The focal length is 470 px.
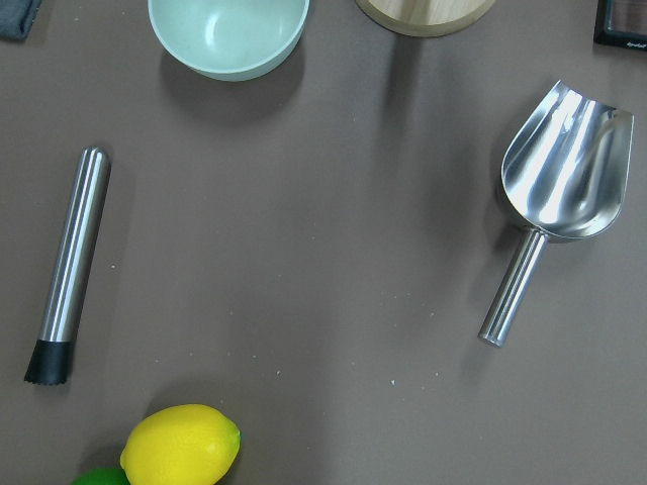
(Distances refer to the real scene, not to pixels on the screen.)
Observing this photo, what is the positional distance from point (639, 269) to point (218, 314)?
361mm

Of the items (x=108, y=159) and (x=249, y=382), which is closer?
(x=249, y=382)

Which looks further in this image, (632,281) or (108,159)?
(108,159)

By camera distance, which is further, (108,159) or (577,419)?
(108,159)

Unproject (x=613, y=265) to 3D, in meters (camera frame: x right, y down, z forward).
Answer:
(0.246, 0.021, 0.395)

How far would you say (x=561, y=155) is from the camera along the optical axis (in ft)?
1.266

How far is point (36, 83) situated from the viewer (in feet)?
1.460

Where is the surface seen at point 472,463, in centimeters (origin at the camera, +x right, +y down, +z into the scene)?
(12.2, 18.2, 38.1)

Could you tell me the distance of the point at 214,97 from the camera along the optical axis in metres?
0.433

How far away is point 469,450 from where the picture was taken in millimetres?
382

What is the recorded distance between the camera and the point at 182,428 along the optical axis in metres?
0.349

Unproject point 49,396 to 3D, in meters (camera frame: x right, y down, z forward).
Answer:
(-0.241, 0.137, 0.407)

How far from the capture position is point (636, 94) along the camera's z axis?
0.412 metres

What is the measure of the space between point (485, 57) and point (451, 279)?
20.5 cm

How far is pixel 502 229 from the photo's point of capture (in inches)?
15.90

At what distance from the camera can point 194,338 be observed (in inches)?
16.00

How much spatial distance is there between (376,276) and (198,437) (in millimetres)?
190

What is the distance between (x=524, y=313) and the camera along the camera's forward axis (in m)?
0.394

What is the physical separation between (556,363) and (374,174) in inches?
8.70

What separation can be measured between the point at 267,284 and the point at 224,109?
16.7cm

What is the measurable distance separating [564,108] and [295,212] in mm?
245
